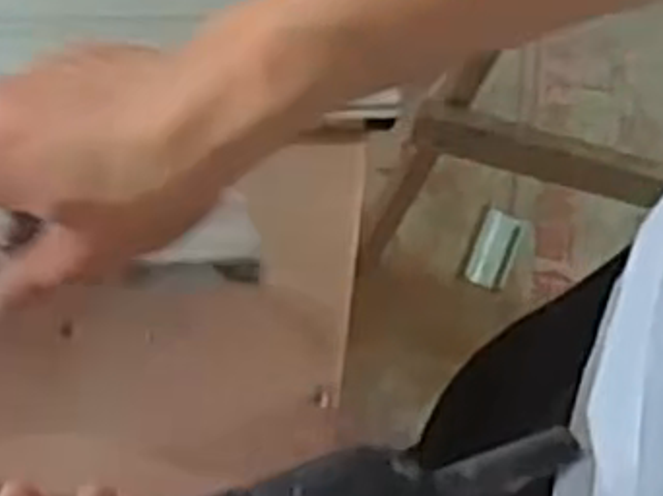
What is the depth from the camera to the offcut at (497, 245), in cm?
139.5
